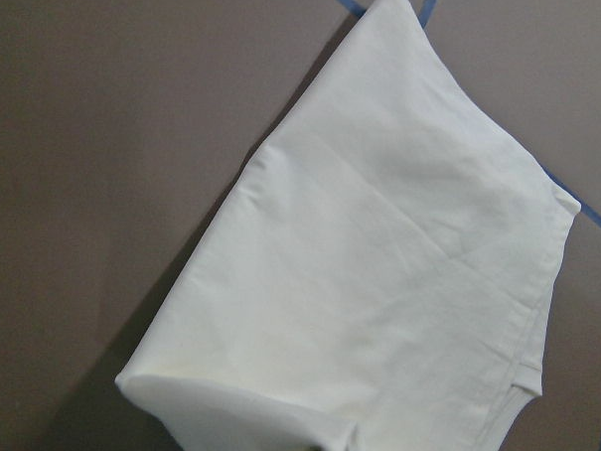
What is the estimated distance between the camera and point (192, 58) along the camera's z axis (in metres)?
0.308

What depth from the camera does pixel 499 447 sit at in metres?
0.407

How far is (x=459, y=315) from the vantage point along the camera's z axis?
15.49 inches

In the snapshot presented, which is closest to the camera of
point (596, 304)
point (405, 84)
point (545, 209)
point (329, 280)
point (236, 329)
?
point (236, 329)

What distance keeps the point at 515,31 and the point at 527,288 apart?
241 millimetres

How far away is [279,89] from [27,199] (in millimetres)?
177

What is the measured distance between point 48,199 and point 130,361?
4.23 inches

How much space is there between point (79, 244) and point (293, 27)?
0.690 ft

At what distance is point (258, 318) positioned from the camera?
12.32 inches

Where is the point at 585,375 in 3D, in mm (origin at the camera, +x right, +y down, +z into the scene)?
(289, 153, 464)

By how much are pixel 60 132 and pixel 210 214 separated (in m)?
0.100

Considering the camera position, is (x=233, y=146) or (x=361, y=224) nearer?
(x=233, y=146)

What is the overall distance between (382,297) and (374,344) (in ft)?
0.119

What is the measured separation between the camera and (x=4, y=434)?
25.6cm

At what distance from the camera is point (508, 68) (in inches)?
16.80

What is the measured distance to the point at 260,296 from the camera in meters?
0.315

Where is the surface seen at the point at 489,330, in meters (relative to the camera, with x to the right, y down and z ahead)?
(0.167, 0.093, 0.407)

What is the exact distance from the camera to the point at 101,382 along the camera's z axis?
0.910 ft

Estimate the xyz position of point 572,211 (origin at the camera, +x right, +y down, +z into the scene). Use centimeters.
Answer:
(26.8, -1.4, 45.4)

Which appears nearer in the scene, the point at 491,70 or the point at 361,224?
the point at 361,224

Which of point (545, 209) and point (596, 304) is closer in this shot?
point (545, 209)

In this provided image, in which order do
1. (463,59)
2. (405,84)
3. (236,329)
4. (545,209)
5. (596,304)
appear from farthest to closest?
(596,304) → (545,209) → (463,59) → (405,84) → (236,329)

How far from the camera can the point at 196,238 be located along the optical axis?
0.303 metres
